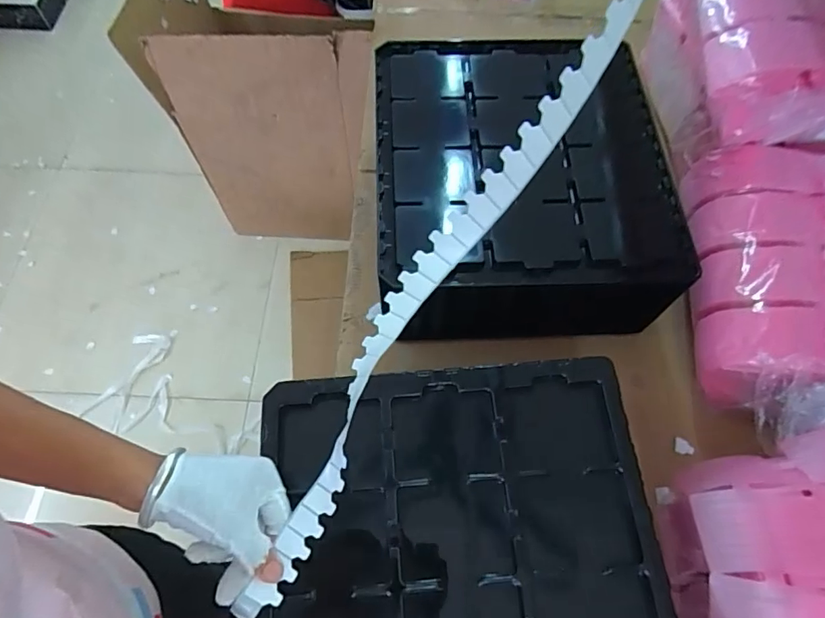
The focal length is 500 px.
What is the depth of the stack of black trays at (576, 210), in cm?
66.4
